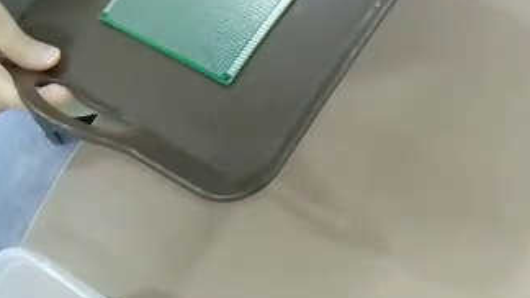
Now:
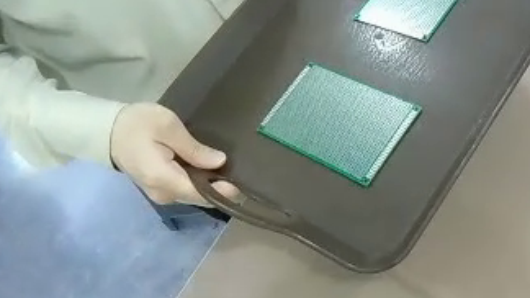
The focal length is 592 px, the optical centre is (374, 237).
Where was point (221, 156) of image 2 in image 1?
[54, 53]
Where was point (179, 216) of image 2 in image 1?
[65, 130]
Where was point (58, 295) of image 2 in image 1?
out of view
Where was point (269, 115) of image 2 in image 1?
out of view
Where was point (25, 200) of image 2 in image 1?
out of view
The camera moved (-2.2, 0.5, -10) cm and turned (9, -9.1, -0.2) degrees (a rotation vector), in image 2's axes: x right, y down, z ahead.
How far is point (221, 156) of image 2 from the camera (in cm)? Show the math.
In image 1: (54, 53)
Lens distortion: too large to triangulate
Depth by eye ≈ 48.6 cm
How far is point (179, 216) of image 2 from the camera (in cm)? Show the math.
In image 1: (65, 130)
Lens distortion: too large to triangulate
Depth by eye ≈ 171.0 cm
